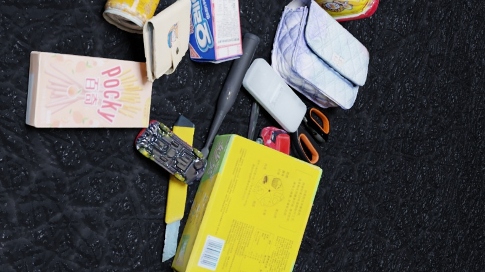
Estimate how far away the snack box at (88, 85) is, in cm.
68.3
